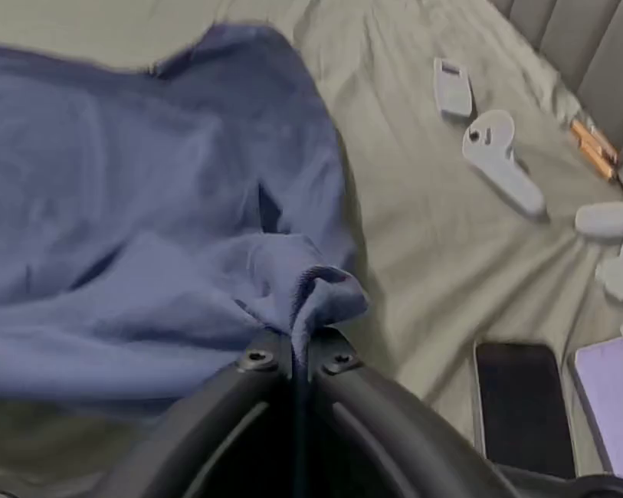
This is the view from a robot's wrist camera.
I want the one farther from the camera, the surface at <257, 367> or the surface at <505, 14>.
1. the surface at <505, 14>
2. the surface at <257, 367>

1

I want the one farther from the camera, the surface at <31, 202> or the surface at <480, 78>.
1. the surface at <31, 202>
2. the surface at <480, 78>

2

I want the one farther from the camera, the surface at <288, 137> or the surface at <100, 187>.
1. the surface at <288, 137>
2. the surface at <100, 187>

1

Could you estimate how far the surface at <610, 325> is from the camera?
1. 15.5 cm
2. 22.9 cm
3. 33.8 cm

3

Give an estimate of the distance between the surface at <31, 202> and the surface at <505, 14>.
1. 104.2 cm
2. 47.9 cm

1

